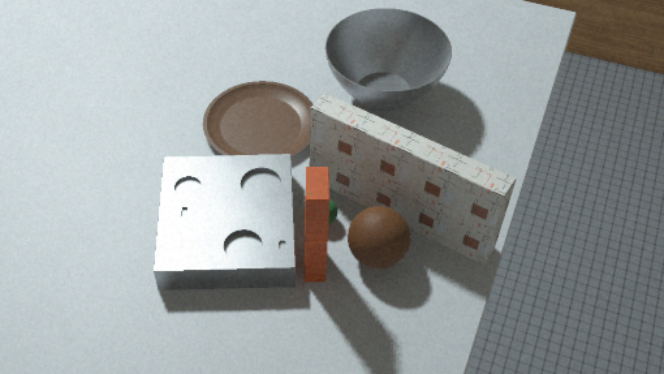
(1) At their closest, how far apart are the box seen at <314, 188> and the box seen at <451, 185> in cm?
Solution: 7.8
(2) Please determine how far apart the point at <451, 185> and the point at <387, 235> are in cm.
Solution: 8.1
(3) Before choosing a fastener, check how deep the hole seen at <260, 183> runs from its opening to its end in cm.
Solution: 0.6
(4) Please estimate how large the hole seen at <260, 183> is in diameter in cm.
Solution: 4.6
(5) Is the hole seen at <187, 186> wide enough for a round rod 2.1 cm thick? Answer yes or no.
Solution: Yes
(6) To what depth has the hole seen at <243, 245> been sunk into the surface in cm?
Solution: 0.7
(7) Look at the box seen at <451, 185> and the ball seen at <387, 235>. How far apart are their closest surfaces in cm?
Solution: 1.9
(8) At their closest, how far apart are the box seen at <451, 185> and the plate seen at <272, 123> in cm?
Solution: 2.6
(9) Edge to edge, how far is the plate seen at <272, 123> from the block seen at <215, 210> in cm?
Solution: 0.8
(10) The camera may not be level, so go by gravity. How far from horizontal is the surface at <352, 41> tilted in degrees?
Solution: 61
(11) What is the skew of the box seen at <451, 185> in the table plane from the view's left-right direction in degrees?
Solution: 32
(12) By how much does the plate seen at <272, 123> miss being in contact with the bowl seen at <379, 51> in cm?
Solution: 4.3
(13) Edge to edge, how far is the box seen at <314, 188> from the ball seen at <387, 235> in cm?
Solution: 2.3
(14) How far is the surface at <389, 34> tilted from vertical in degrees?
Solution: 29
